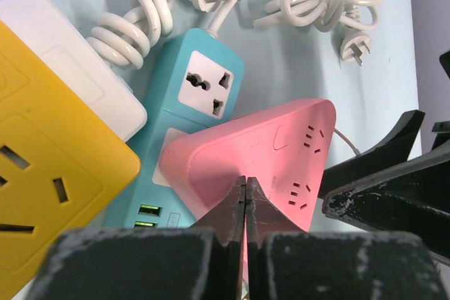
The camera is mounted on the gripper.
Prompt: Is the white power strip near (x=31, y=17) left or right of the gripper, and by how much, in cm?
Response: Estimate: 9.5 cm left.

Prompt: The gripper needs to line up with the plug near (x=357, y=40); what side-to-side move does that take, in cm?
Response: Around 12.6 cm right.

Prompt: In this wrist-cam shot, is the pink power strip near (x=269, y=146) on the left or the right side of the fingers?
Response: Right for the pink power strip near (x=269, y=146).

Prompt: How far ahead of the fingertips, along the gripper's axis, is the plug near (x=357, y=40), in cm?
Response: It's 20.7 cm.

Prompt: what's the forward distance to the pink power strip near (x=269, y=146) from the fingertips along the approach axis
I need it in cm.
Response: Close to 2.6 cm.

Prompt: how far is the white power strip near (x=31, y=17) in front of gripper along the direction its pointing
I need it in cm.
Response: Looks like 4.0 cm.

